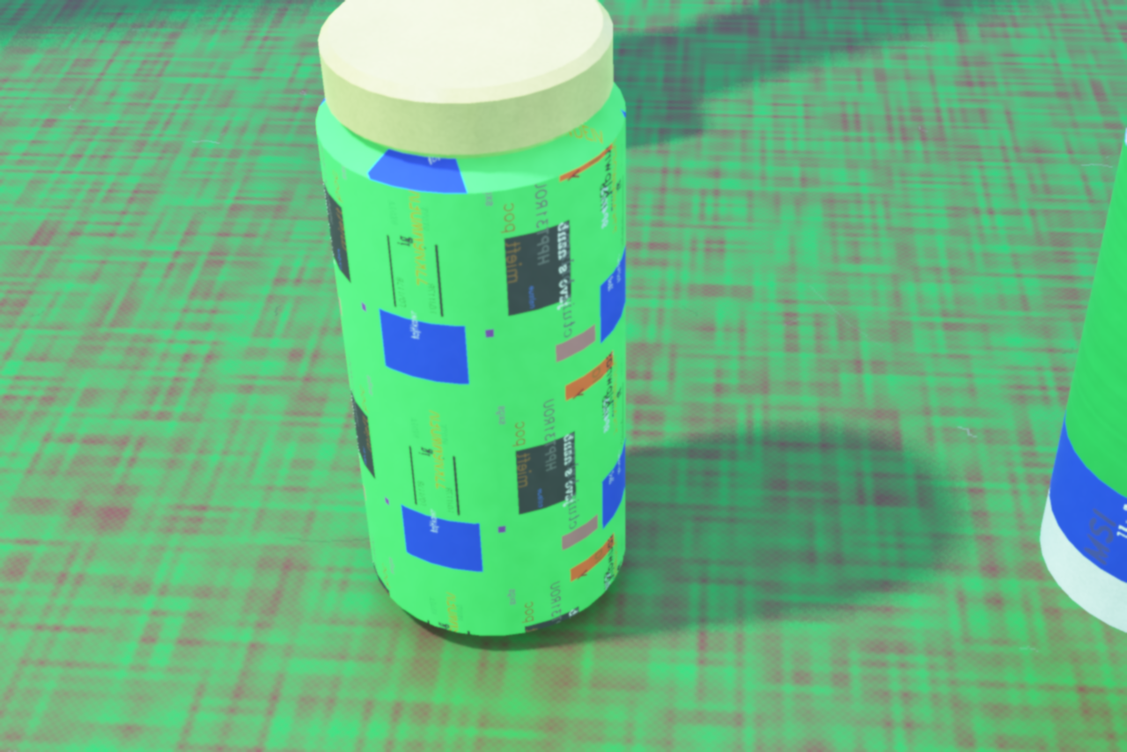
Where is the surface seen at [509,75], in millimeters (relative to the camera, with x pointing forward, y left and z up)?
(309, 10, 56)

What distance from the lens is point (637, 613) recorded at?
1.322 feet

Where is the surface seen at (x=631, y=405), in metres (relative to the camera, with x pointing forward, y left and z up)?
(0.466, -0.019, -0.008)

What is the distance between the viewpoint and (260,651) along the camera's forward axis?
0.396 m

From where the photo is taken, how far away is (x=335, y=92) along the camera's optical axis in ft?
1.049

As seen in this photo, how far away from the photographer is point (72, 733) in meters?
0.377

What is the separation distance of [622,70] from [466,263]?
1.039 feet

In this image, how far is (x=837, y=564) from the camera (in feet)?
1.361

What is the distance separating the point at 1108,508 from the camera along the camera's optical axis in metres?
0.380

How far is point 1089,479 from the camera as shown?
0.383 m

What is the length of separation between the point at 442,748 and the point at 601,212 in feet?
0.420

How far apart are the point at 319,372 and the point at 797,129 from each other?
20.6 cm

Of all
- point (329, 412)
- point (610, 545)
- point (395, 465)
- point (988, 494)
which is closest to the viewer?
point (395, 465)

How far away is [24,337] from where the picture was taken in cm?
49.8

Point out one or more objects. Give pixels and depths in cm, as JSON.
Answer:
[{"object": "jar", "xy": [482, 298], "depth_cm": 33.0}]

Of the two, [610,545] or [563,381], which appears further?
[610,545]

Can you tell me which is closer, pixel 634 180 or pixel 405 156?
pixel 405 156

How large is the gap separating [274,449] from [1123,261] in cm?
22.9
